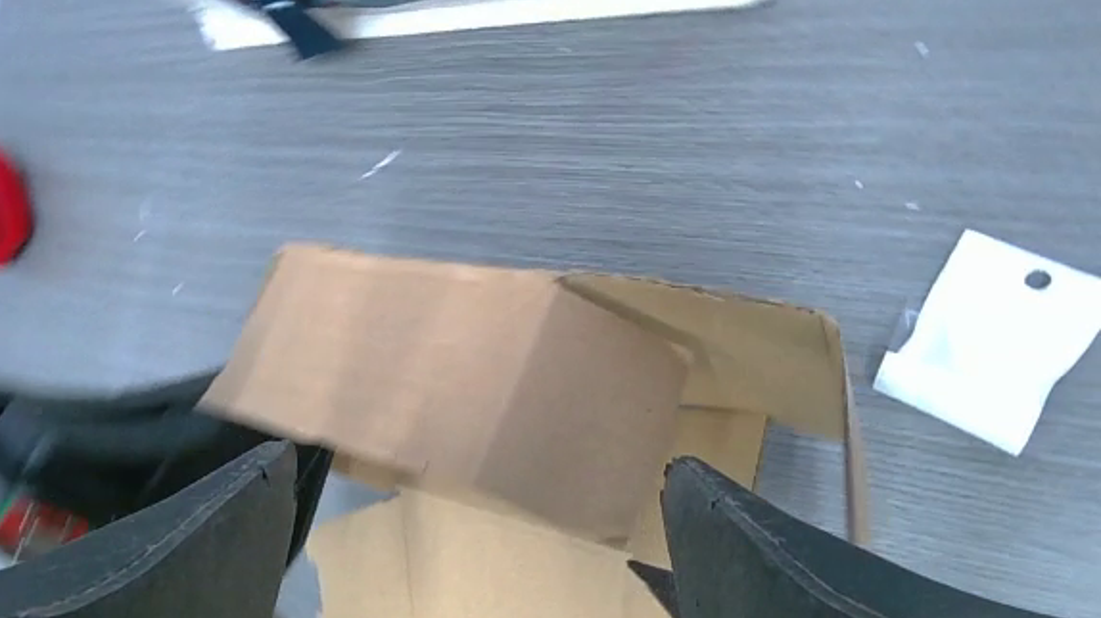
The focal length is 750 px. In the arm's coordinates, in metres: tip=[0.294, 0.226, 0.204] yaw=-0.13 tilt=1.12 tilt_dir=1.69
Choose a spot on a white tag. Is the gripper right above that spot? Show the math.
White tag: at (1009, 317)
Spot straight below the gripper: (557, 475)
Offset right in the picture ~ 0.117 m
Offset up in the picture ~ 0.061 m
Picture right, in the arm's axes = (cos(yaw), sin(yaw)) = (cos(-0.13), sin(-0.13)) = (0.992, -0.130)
Picture up, in the arm's axes = (-sin(yaw), cos(yaw)) = (0.130, 0.992)
Move = offset right * picture right + offset up * picture up = 0.117 * (0.992, -0.130) + 0.061 * (0.130, 0.992) = (0.124, 0.045) m
Target = tip + move = (0.294, 0.226) + (0.124, 0.045) = (0.418, 0.271) m
Length of the move = sqrt(0.124**2 + 0.045**2) = 0.132 m
Lined up (within 0.02 m)? 0.132 >= 0.02, so no
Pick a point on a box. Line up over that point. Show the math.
Box: at (522, 404)
Spot straight below the gripper: (557, 475)
Offset right in the picture ~ -0.005 m
Offset up in the picture ~ 0.017 m
Picture right, in the arm's axes = (cos(yaw), sin(yaw)) = (cos(-0.13), sin(-0.13)) = (0.992, -0.130)
Picture up, in the arm's axes = (-sin(yaw), cos(yaw)) = (0.130, 0.992)
Move = offset right * picture right + offset up * picture up = -0.005 * (0.992, -0.130) + 0.017 * (0.130, 0.992) = (-0.003, 0.018) m
Target = tip + move = (0.294, 0.226) + (-0.003, 0.018) = (0.291, 0.244) m
Length of the move = sqrt((-0.003)**2 + 0.018**2) = 0.018 m
Lined up before the move (within 0.02 m)? 0.018 < 0.02, so yes
